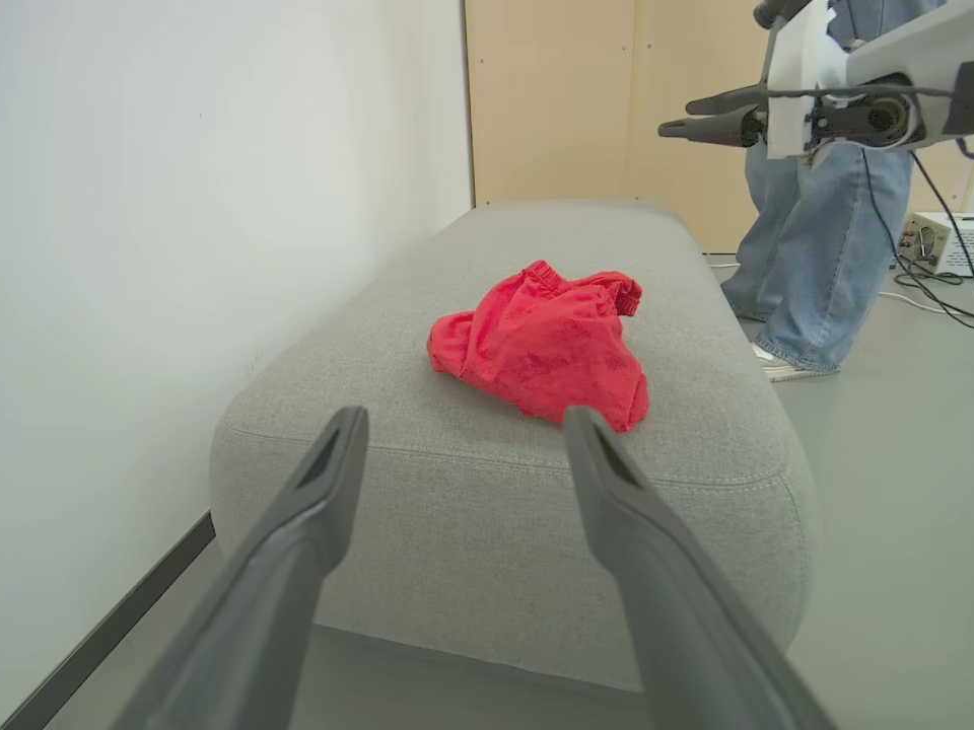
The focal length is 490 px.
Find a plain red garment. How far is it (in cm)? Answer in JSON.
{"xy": [537, 348], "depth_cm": 38.9}
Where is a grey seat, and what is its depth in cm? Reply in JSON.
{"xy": [469, 579], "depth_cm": 43.3}
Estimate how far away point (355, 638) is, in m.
0.616
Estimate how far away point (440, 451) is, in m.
0.421
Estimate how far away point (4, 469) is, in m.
0.520
